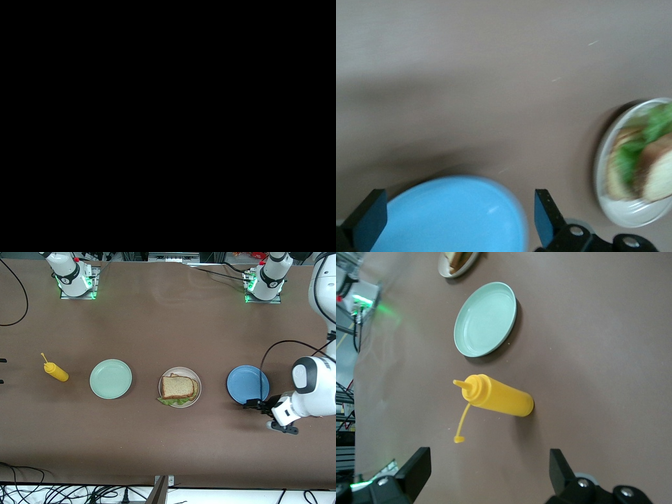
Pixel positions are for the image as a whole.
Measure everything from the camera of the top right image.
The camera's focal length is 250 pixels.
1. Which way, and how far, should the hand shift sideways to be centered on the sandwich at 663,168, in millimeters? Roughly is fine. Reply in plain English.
Around 256 millimetres right.
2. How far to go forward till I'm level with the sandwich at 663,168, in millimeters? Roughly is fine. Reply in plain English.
The sandwich at 663,168: 162 millimetres.
